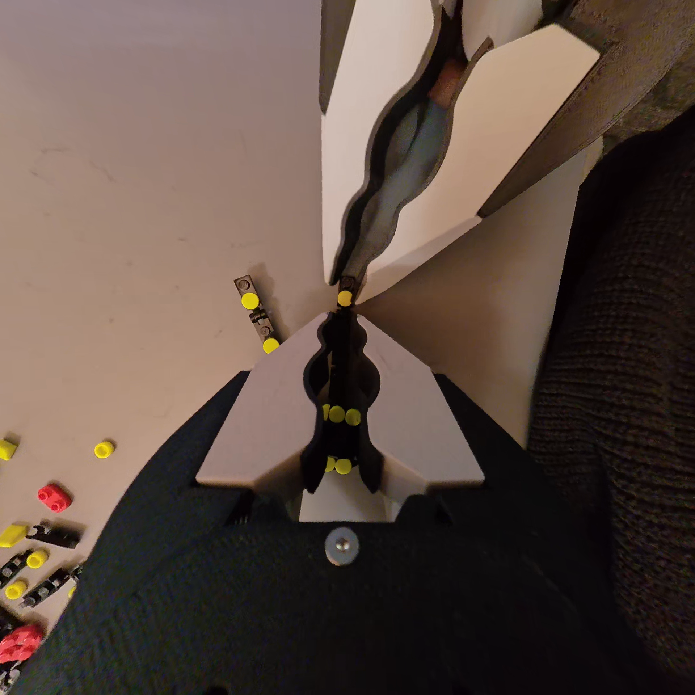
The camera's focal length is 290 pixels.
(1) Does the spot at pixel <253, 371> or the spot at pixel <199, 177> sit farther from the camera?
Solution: The spot at pixel <199, 177> lies farther out.
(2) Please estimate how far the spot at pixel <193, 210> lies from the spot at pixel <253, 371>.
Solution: Straight line: 4.1 in.
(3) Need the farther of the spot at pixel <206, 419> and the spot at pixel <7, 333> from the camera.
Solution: Probably the spot at pixel <7, 333>.
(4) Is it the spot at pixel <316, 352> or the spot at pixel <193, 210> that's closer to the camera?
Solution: The spot at pixel <316, 352> is nearer.
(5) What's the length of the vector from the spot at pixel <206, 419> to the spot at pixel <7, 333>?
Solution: I'd say 5.9 in.
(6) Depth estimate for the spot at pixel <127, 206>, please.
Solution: I'd estimate 5.7 in.
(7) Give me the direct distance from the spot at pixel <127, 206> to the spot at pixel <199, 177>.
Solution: 1.5 in
